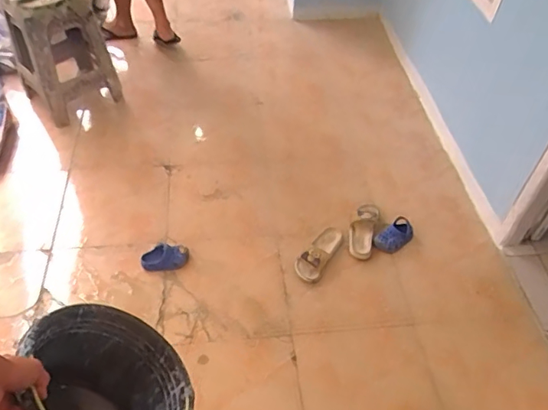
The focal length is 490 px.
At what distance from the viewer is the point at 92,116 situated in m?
2.430

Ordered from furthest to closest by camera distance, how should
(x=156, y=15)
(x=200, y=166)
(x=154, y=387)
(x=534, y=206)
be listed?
(x=156, y=15)
(x=200, y=166)
(x=534, y=206)
(x=154, y=387)

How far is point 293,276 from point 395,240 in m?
0.395

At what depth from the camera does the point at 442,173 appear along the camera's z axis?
2015 mm

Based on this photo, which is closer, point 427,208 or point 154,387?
point 154,387

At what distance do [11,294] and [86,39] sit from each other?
125.3cm

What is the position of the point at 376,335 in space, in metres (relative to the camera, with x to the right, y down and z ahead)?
(0.325, 0.411, 1.549)

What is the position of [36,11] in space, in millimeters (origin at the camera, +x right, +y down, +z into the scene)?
(-976, -797, 2017)

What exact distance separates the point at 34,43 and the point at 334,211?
55.66 inches

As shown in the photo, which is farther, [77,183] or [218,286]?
[77,183]

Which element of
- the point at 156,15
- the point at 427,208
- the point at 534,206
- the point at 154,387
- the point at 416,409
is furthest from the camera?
the point at 156,15

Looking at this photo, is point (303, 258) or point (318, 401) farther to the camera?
point (303, 258)

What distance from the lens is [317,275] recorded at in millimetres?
1678

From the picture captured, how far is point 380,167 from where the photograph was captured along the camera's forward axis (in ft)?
6.720

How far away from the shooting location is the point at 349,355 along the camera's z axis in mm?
1507

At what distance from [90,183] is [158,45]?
102.7cm

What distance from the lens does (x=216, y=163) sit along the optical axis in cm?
210.4

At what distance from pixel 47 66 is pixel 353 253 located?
58.69 inches

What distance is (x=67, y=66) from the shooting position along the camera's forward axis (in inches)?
98.00

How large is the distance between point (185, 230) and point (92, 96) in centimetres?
103.5

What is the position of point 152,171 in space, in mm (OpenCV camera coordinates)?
(-505, -139, 2047)

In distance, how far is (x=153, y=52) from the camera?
269.4 cm

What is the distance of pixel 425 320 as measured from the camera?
5.174 ft
